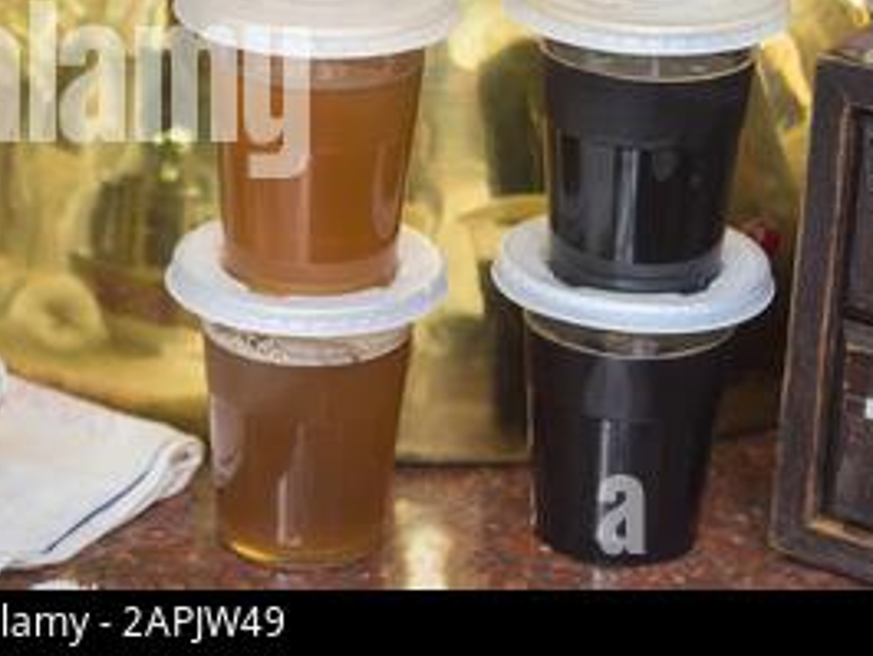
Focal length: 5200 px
[request] Is the clear plastic container with lid at [644, 103] less than 1m away from where the picture was taken?
[reply] No
[request] Depth estimate for the stacked plastic cup at [308, 238], please.
[reply] The camera is 1.80m from the stacked plastic cup at [308, 238].
[request] If I'm looking through this camera, how far away is the white plastic lid at [317, 1]?
[reply] Its depth is about 1.79m.
[request] How far into the scene is the plastic cup of tea at [624, 400], counting from the camera?
[reply] 1.82m or so.
